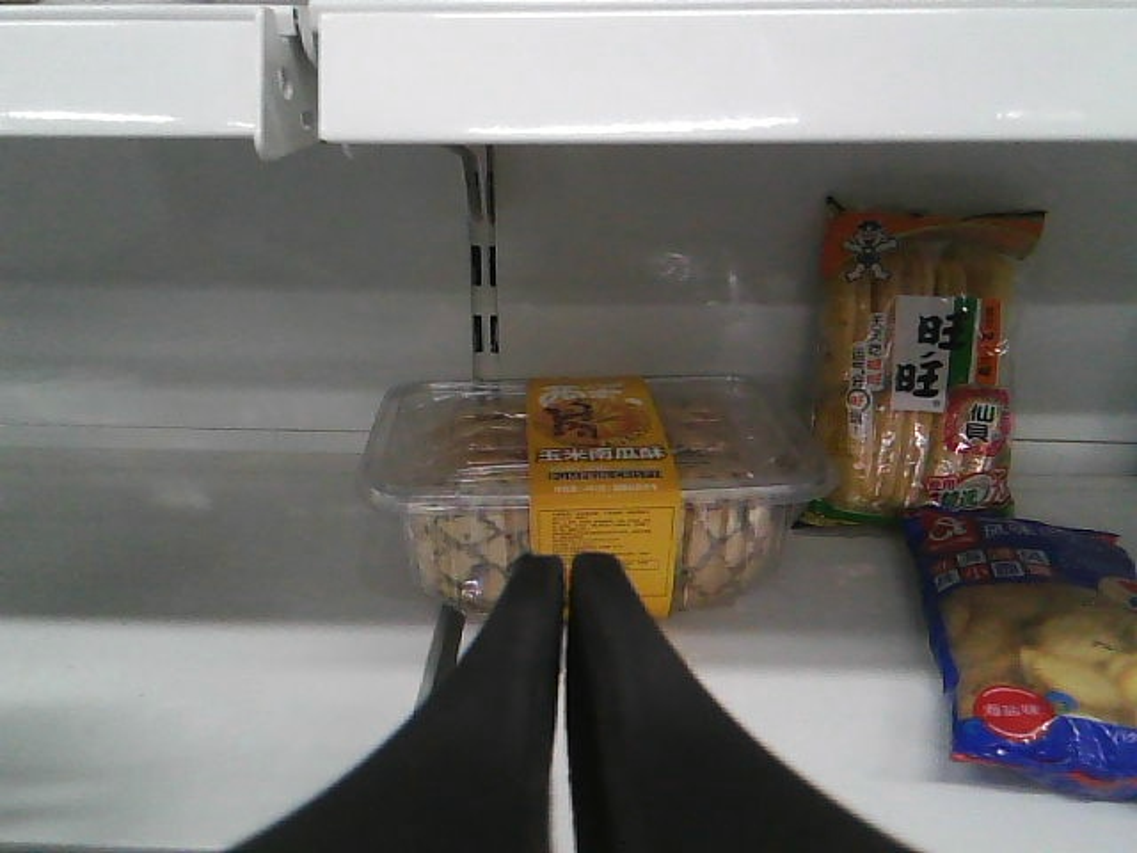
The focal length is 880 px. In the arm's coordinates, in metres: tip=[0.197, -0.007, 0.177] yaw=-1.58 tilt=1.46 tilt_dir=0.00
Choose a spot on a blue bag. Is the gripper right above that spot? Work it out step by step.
Blue bag: pixel (1029, 658)
Where the gripper would land: below the image
Gap right in the image ≈ 0.209 m
Gap up in the image ≈ 0.204 m
Image right, in the arm's axes = (cos(yaw), sin(yaw)) = (cos(-1.58), sin(-1.58)) = (-0.009, -1.000)
Image up, in the arm's axes = (-sin(yaw), cos(yaw)) = (1.000, -0.009)
Move = gap right × image right + gap up × image up = 0.209 × (-0.009, -1.000) + 0.204 × (1.000, -0.009) = (0.202, -0.211) m
New position = tip + move = (0.197, -0.007) + (0.202, -0.211) = (0.399, -0.218) m
Distance to move = √(0.202² + (-0.211)²) = 0.292 m
Lined up (within 0.02 m)? 0.292 ≥ 0.02, so no
